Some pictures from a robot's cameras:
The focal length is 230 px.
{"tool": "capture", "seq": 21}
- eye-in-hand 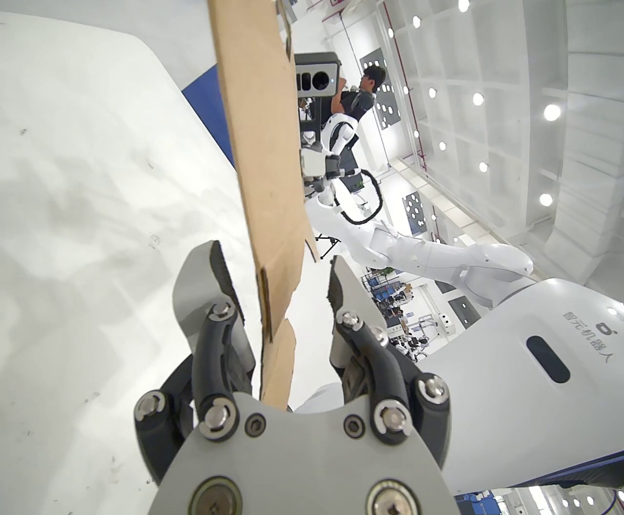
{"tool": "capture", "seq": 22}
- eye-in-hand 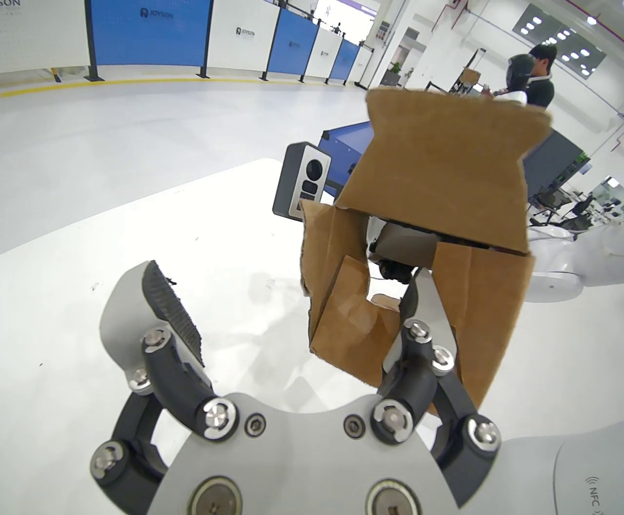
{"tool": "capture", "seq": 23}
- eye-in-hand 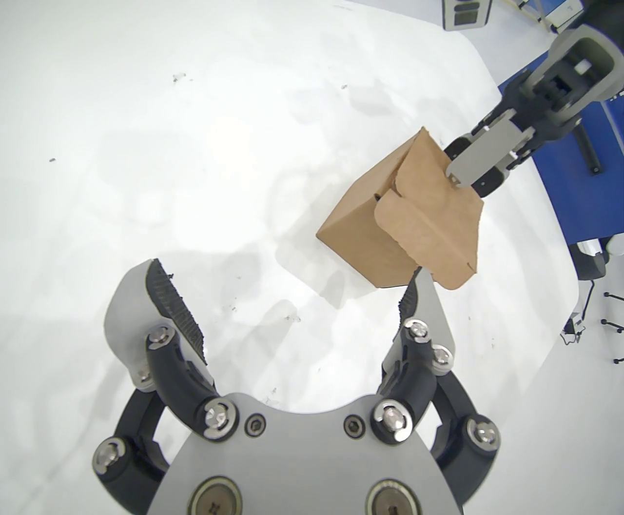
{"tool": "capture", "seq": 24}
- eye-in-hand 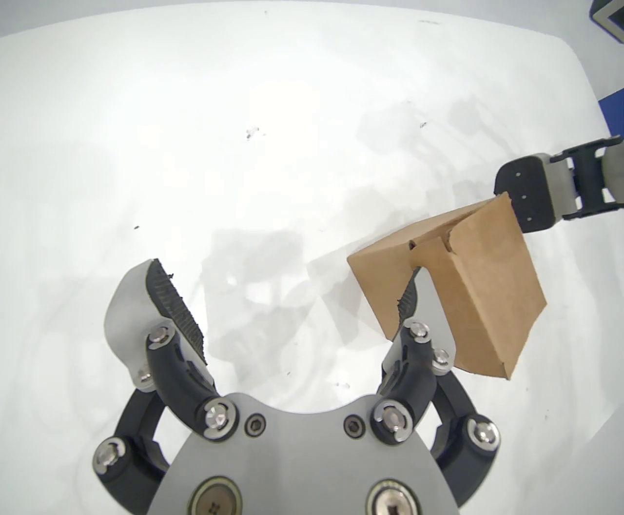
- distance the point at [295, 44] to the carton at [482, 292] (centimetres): 25.8
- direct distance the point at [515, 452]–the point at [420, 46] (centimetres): 46.1
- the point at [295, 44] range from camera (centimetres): 20.6
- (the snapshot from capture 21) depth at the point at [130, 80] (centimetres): 37.8
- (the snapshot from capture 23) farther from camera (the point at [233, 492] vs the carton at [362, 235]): carton at [362, 235]
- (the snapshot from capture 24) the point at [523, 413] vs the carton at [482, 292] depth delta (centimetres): 11.0
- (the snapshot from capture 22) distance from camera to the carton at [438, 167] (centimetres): 7.7
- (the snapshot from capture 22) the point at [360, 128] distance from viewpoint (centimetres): 93.7
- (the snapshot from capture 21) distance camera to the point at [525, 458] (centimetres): 27.2
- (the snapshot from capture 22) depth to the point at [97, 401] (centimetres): 24.5
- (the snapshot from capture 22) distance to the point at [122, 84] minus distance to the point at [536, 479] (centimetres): 197.1
